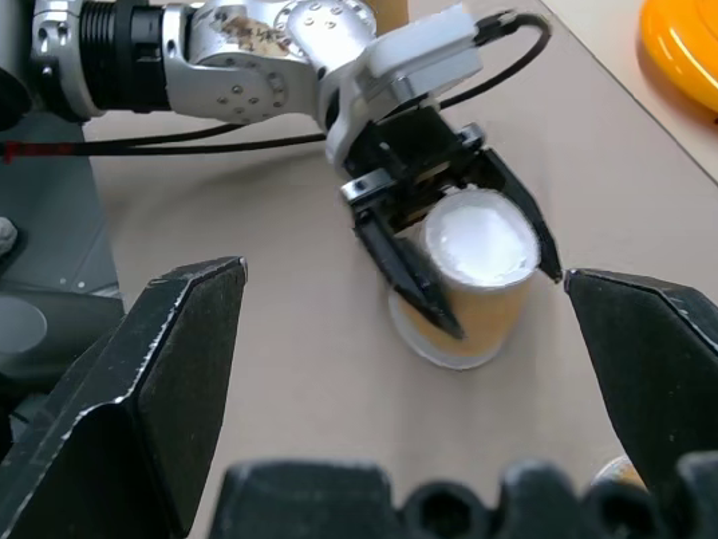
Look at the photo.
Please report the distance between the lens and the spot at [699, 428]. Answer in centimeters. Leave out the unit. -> 6.8
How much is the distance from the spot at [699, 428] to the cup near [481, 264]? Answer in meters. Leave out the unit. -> 0.171
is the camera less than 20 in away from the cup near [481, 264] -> Yes
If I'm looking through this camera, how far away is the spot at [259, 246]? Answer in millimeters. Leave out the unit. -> 334
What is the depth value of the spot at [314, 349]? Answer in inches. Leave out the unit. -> 11.9
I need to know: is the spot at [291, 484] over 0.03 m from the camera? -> Yes
